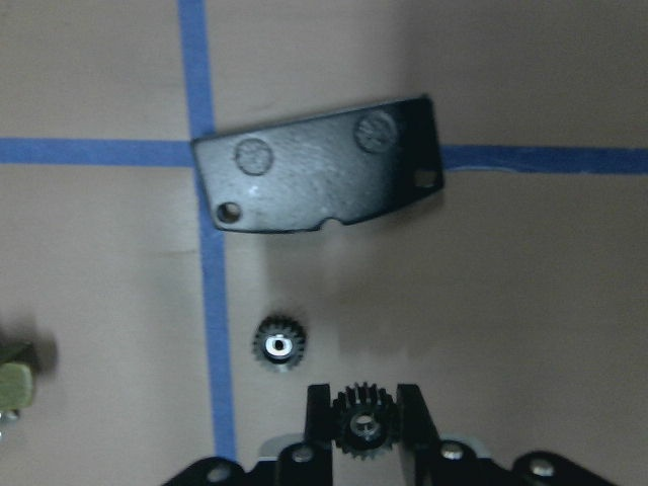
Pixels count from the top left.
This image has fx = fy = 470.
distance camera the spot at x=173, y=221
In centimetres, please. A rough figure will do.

19 centimetres

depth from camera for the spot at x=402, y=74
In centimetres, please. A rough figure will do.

17 centimetres

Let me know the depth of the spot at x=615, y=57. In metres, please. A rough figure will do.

0.17 metres

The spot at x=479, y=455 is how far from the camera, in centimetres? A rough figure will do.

11 centimetres

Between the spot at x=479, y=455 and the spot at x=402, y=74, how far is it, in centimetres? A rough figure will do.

13 centimetres

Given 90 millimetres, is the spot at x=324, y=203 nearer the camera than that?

no

